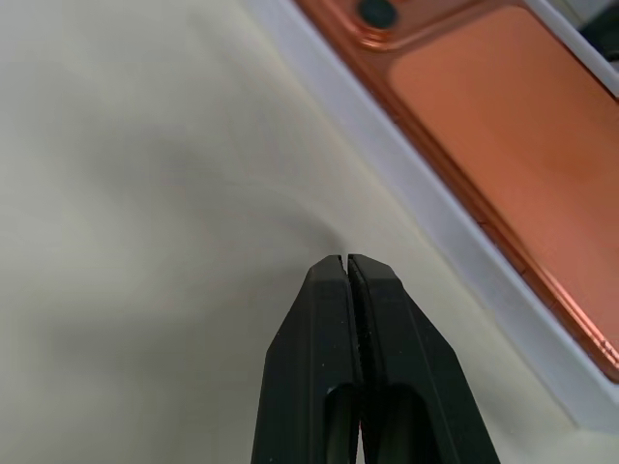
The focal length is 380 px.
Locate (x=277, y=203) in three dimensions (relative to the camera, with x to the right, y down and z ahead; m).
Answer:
(-0.009, -0.009, 0.108)

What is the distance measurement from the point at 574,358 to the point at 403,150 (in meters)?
0.068

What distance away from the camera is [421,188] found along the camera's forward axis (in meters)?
0.105

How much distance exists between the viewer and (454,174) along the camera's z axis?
97 mm

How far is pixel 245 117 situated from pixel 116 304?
0.209 feet

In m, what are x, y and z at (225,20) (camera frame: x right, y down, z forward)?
(-0.028, -0.071, 0.125)

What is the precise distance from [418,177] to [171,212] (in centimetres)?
6.7

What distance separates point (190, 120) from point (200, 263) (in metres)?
0.044

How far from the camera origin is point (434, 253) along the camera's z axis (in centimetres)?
11.5

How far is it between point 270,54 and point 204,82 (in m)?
0.025

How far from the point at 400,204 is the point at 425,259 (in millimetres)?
18

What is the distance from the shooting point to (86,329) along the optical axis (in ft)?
0.283

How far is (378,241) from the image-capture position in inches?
4.43

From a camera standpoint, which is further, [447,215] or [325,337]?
[447,215]

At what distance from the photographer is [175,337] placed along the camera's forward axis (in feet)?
0.292

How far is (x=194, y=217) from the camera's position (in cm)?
10.1

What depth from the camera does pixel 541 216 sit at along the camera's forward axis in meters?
0.097

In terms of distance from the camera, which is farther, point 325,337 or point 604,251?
point 604,251

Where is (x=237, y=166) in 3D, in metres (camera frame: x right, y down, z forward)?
(-0.020, -0.019, 0.109)

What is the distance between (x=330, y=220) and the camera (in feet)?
0.363

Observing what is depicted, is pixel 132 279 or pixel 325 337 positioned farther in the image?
pixel 132 279
